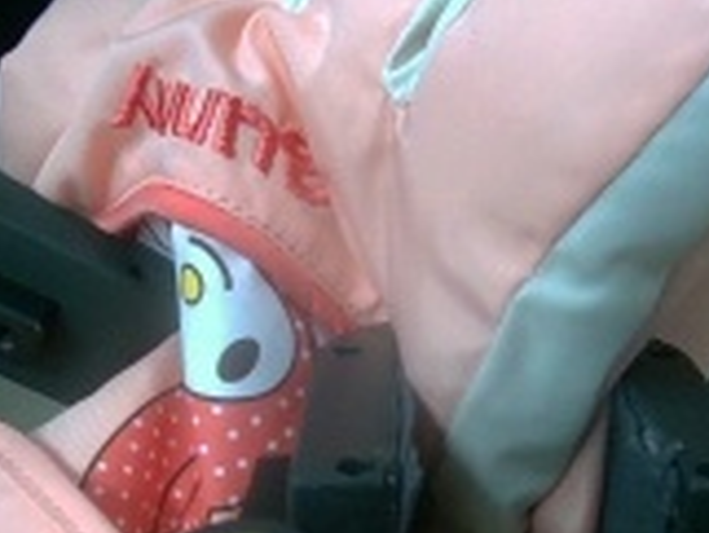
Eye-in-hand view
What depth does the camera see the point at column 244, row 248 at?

Maybe 100 mm.

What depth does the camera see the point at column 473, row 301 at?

Maybe 87 mm.

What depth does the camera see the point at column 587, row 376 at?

Maybe 87 mm.

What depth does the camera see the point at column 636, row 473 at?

Maybe 82 mm.

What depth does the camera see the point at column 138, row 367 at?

Maybe 102 mm.

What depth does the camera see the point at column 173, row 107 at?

Maybe 105 mm.

